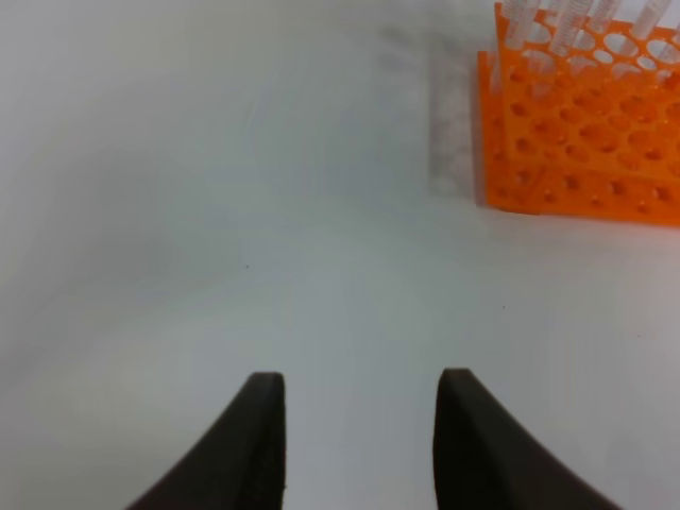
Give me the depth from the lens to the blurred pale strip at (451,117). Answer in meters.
0.54
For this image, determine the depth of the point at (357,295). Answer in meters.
0.43
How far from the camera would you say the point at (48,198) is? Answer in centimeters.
43
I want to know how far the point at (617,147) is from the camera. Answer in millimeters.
485
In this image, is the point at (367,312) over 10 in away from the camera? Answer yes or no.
Yes
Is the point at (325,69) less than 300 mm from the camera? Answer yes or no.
No
